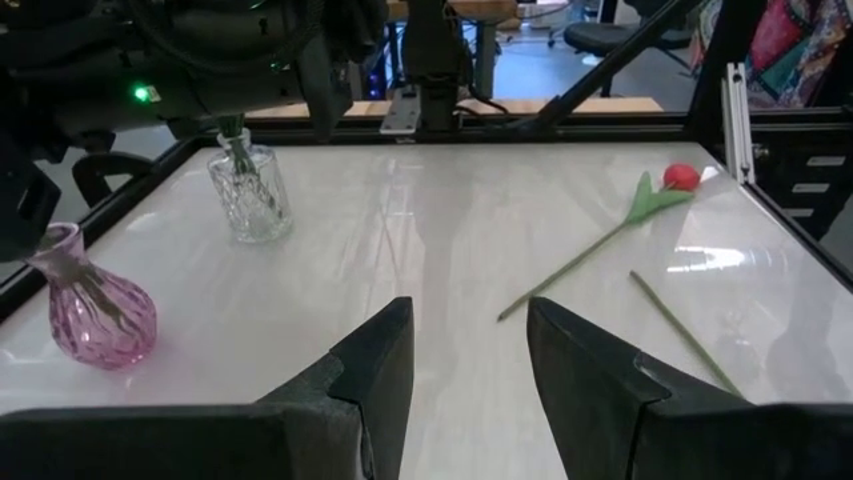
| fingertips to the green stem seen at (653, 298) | 309 mm |
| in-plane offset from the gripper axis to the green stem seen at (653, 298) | right by 176 mm and down by 110 mm |
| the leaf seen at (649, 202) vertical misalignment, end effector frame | down by 60 mm |
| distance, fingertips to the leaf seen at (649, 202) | 427 mm |
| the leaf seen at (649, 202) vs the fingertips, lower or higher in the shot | higher |
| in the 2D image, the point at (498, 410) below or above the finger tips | below |
